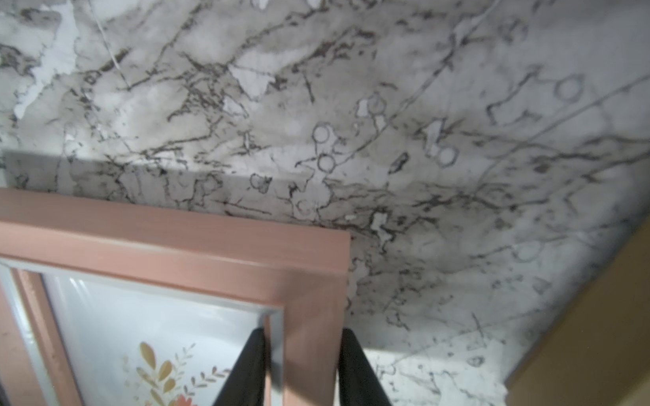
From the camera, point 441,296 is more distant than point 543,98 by 2.2 cm.
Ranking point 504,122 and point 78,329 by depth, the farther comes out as point 78,329.
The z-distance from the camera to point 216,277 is 7.6 cm.
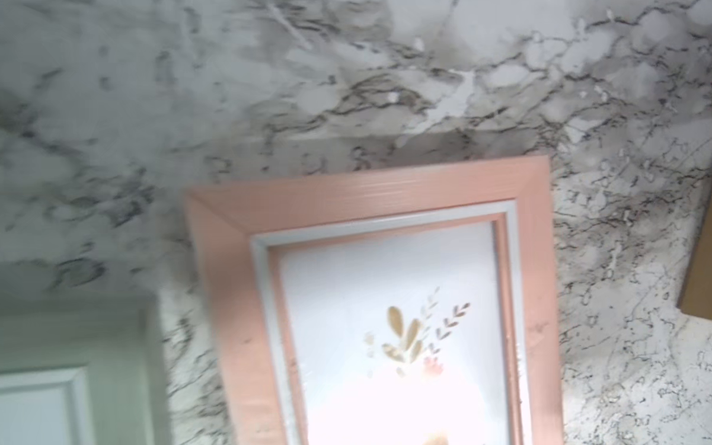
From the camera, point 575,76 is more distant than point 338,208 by 3.6 cm.
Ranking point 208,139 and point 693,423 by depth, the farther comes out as point 693,423.
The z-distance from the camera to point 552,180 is 18.8 cm.
